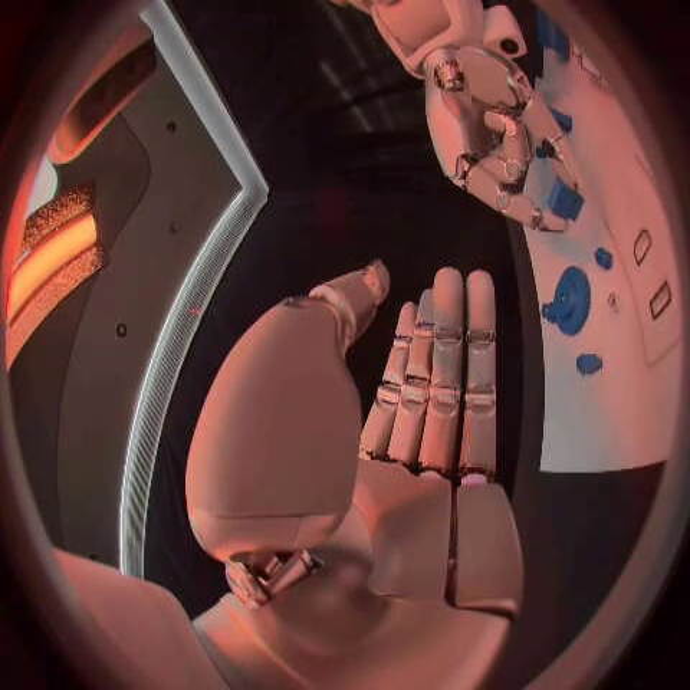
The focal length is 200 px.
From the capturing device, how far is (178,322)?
2.985 ft

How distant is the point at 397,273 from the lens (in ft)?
2.295

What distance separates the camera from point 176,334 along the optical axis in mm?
890

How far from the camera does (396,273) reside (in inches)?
27.62

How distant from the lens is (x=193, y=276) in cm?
99.9

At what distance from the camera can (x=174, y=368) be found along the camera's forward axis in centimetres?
86.4
